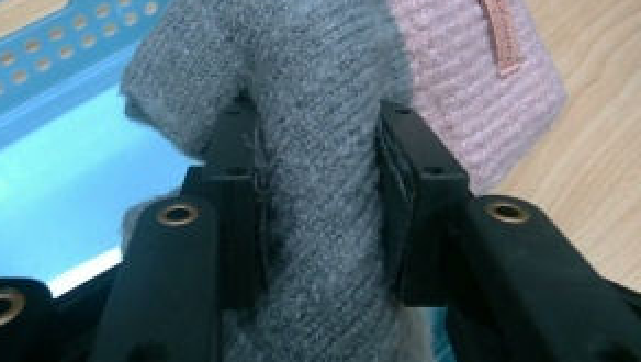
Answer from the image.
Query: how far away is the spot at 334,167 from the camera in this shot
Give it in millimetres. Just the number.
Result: 93
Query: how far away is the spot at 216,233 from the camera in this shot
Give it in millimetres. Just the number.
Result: 69
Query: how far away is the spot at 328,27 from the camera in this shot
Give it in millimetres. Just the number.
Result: 96
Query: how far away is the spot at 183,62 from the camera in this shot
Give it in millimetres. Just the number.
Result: 106
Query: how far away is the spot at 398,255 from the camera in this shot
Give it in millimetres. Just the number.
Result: 89
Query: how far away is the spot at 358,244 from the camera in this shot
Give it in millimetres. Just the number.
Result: 92
